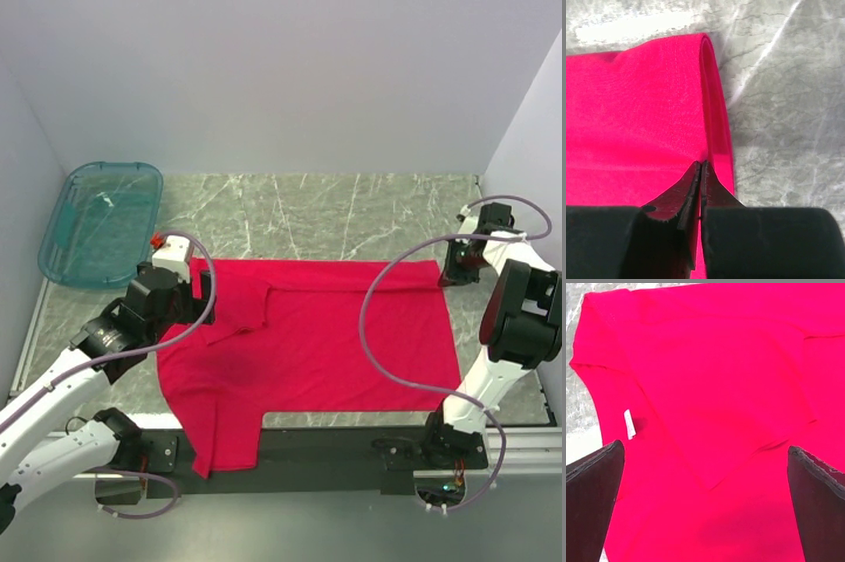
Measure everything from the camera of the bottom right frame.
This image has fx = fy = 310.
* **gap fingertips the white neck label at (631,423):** 7 in
